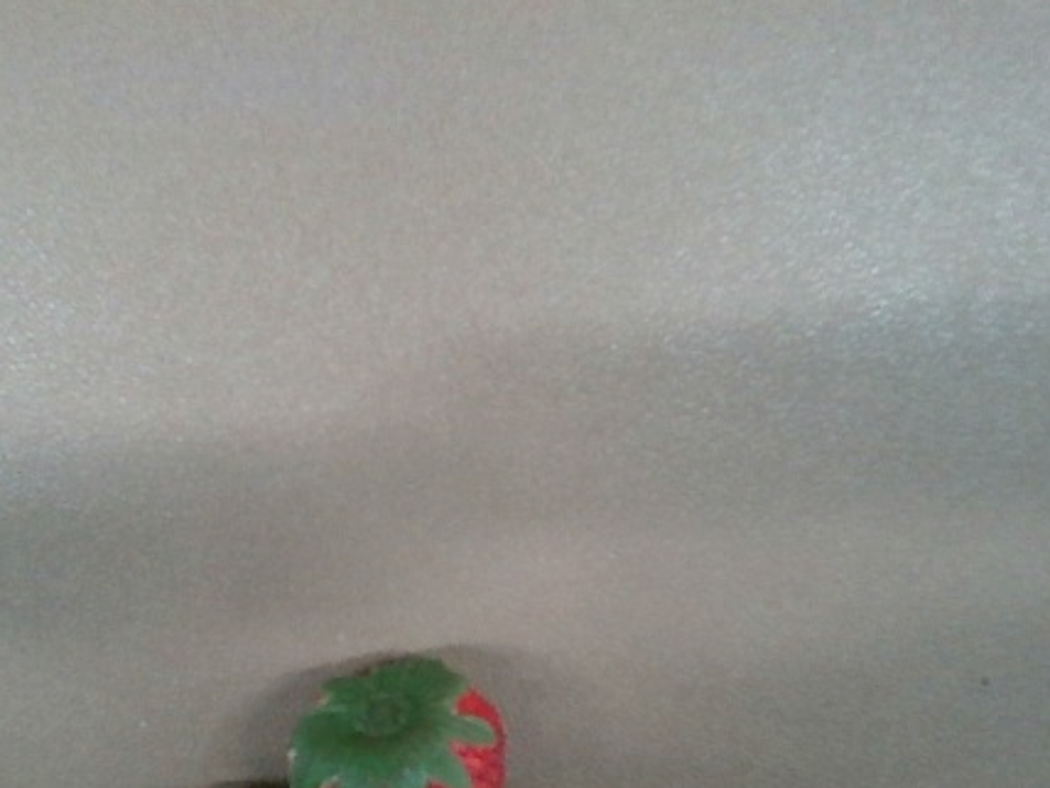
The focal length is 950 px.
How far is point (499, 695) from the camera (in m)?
0.154
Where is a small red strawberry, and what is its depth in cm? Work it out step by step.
Position in the image: (396, 759)
Edges: (290, 768), (504, 768)
Span in the image = 504 - 290 = 214 px
Real span ≈ 3.1 cm
Depth = focal length · real span / span in the image = 950 · 3.1 / 214 = 13.8 cm
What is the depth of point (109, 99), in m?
0.142
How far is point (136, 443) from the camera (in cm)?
15.0
